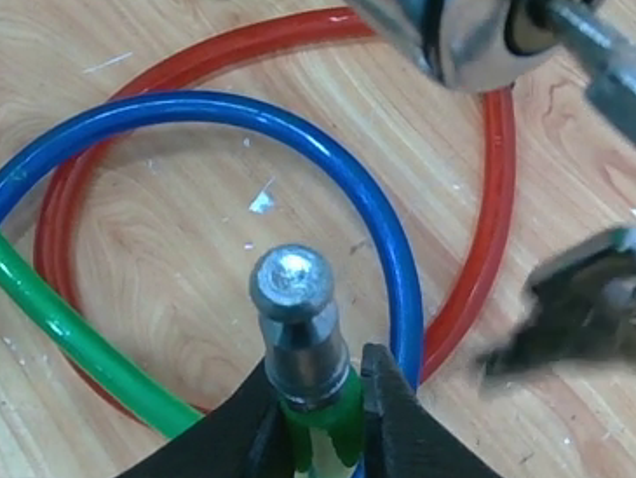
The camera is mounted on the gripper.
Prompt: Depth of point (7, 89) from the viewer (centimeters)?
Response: 32.0

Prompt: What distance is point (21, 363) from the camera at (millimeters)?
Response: 271

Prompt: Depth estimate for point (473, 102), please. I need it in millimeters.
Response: 331

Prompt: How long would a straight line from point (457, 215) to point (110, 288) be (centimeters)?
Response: 13.9

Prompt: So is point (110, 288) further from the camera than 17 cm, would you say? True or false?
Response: true

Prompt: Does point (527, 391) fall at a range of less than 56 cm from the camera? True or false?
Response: true

